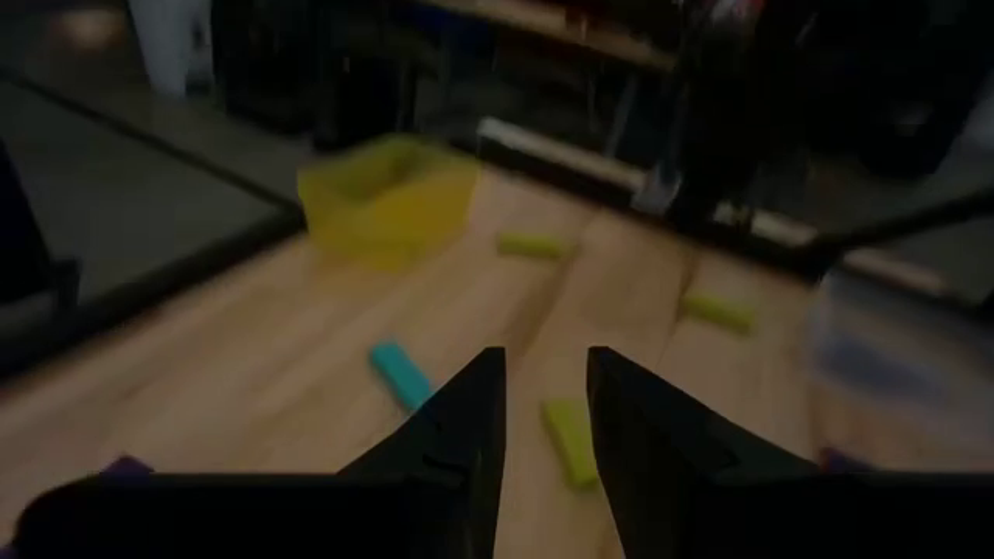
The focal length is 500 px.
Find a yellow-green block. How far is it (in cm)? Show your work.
Pixel: (564, 412)
Edges: (561, 400), (590, 487)
Size in the image = √((590 − 561)² + (487 − 400)²) = 92 px
Real size ≈ 7.0 cm
Depth = focal length × real size / size in the image = 500 × 7.0 / 92 = 38.0 cm
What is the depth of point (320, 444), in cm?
34.2
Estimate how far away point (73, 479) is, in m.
0.29
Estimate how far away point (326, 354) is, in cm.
40.8
